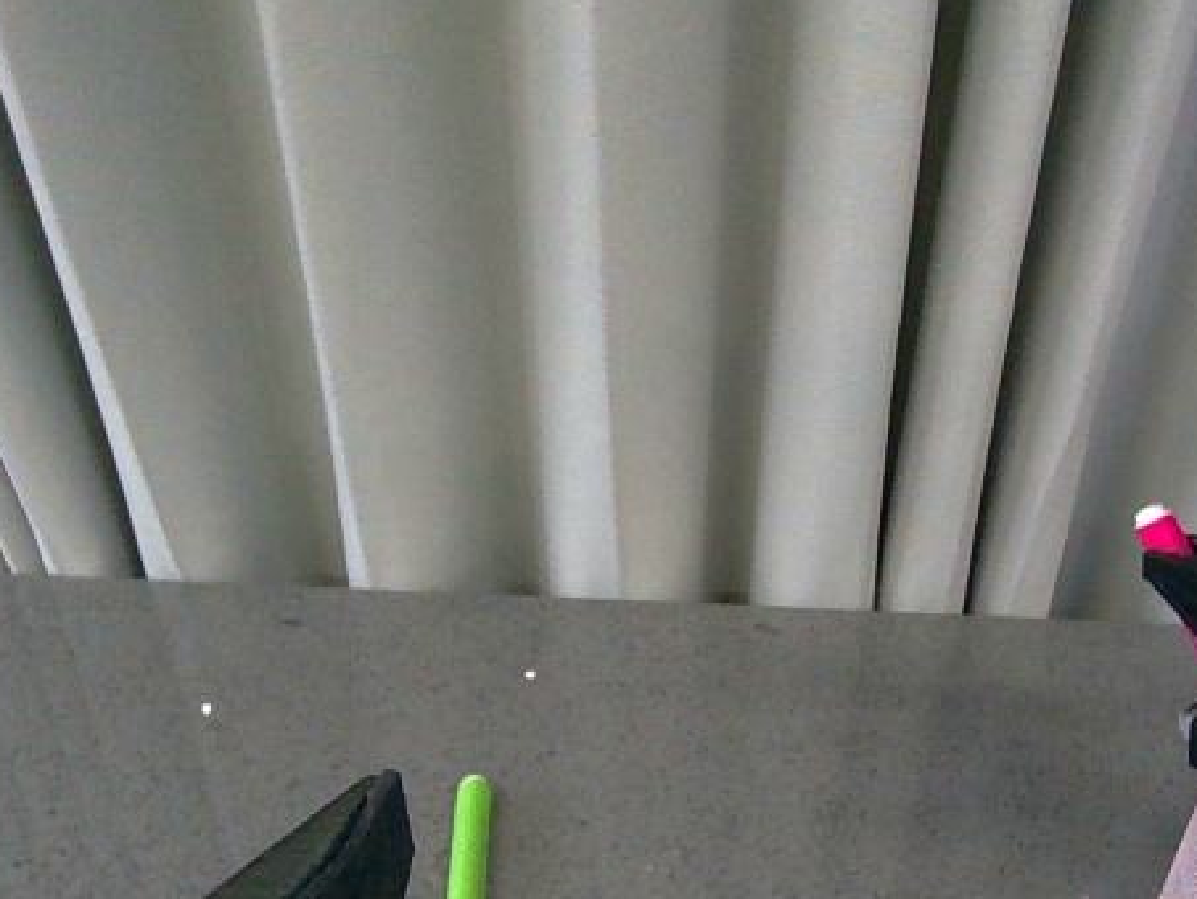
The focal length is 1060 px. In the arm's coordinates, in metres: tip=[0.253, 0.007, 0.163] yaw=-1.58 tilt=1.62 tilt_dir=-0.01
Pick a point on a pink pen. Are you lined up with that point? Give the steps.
Pink pen: at (1163, 538)
Going straight down, the gripper lands: below the image
Error right in the image ≈ 0.131 m
Error up in the image ≈ 0.224 m
Image right, in the arm's axes = (cos(yaw), sin(yaw)) = (cos(-1.58), sin(-1.58)) = (-0.009, -1.000)
Image up, in the arm's axes = (-sin(yaw), cos(yaw)) = (1.000, -0.009)
Move = error right × image right + error up × image up = 0.131 × (-0.009, -1.000) + 0.224 × (1.000, -0.009) = (0.223, -0.133) m
Goal = tip + move = (0.253, 0.007) + (0.223, -0.133) = (0.476, -0.126) m
Distance to move = √(0.223² + (-0.133)²) = 0.260 m
Lined up (within 0.02 m)? 0.260 ≥ 0.02, so no
